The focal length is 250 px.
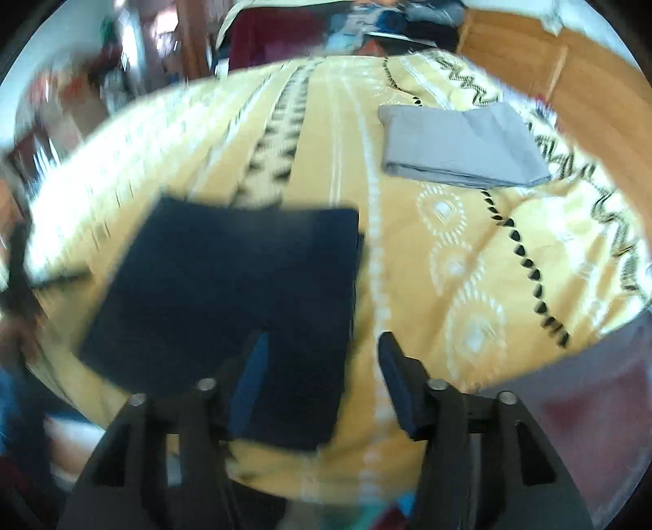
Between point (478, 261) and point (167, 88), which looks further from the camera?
point (167, 88)

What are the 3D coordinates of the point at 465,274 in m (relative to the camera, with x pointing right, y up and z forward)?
(0.141, -0.002, 0.226)

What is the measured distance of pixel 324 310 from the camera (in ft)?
0.669

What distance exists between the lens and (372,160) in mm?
340

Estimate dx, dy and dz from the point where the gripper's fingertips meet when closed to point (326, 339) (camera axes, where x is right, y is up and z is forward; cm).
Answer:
(0.0, -1.5, 6.1)

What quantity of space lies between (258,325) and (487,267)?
23.2 centimetres

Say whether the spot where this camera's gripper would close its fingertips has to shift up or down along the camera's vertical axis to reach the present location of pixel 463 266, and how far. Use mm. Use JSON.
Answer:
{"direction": "up", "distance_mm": 43}

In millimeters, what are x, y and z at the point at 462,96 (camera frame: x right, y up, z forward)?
(336, 434, 432)

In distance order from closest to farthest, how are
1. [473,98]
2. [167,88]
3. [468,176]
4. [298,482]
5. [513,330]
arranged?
1. [298,482]
2. [513,330]
3. [468,176]
4. [473,98]
5. [167,88]

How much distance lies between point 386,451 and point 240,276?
192 millimetres

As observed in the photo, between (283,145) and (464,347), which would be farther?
(283,145)

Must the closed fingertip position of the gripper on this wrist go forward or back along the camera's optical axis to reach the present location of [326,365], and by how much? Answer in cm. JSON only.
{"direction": "forward", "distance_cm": 5.0}

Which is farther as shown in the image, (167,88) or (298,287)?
(167,88)

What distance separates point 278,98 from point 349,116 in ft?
0.762

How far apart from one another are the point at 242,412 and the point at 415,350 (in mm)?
161

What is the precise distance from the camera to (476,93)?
1.364 feet

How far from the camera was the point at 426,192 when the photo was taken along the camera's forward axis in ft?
0.991

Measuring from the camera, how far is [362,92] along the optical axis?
0.532m

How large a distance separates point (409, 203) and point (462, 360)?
0.196 meters

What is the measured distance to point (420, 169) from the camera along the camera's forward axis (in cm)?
32.8

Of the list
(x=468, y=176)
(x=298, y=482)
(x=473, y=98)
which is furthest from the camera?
(x=473, y=98)

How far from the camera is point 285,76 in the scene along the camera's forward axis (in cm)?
68.8

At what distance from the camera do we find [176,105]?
0.596 meters

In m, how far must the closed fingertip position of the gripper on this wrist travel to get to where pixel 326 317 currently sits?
0.072

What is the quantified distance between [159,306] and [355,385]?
192 mm

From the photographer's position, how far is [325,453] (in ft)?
0.483

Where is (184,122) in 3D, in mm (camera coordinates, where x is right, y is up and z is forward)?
(-364, 388, 487)
